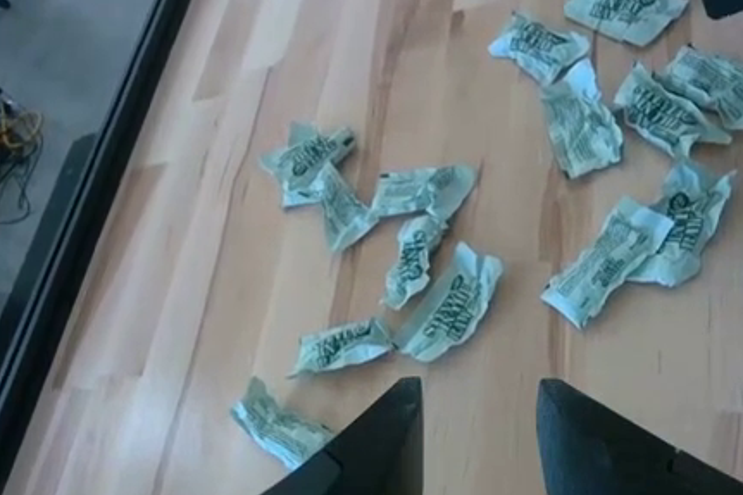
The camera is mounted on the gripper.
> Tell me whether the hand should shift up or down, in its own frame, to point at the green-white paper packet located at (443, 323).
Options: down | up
down
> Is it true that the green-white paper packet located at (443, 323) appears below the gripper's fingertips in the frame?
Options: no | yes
no
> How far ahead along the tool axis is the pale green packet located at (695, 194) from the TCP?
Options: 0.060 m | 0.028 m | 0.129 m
0.129 m
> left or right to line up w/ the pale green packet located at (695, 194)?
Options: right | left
right
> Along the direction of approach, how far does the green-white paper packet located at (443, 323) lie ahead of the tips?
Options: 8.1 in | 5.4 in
5.4 in
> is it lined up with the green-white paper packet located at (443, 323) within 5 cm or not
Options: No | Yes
Yes
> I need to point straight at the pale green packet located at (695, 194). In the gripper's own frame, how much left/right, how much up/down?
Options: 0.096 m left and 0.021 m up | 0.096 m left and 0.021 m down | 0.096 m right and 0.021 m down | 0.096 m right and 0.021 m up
0.096 m right and 0.021 m up
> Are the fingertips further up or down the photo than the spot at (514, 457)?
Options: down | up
up
